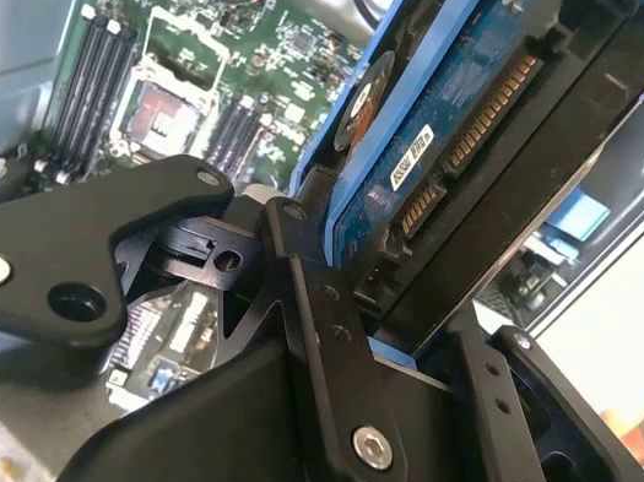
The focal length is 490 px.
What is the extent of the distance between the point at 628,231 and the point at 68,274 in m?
0.324

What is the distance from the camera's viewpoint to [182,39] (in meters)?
0.399

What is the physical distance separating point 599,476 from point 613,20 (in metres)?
0.082

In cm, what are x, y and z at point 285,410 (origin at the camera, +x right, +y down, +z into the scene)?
(-0.5, 2.5, 7.4)

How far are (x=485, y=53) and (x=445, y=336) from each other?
0.203 feet

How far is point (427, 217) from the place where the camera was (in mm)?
102

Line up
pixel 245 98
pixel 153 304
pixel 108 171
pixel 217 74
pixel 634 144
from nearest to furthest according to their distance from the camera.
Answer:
pixel 634 144 < pixel 217 74 < pixel 245 98 < pixel 108 171 < pixel 153 304

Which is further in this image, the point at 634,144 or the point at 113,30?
the point at 113,30

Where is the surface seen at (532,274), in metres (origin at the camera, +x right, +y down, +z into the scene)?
(0.153, 0.024, 0.346)

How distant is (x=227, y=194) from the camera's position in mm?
110

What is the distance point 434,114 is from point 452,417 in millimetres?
63

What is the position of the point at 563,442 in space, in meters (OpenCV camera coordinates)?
(0.050, 0.041, 0.098)

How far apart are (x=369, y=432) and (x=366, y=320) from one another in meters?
0.046

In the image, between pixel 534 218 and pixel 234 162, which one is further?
pixel 234 162

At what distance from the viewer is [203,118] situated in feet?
1.404

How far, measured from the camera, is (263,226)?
0.113 m

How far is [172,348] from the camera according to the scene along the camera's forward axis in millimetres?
441

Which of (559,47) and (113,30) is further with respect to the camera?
(113,30)

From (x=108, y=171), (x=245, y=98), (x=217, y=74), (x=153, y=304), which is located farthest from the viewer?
(x=153, y=304)

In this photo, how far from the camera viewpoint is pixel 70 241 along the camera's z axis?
0.076m

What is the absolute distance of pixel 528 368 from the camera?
0.361 ft

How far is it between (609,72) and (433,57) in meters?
0.043

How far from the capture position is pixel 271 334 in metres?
0.098
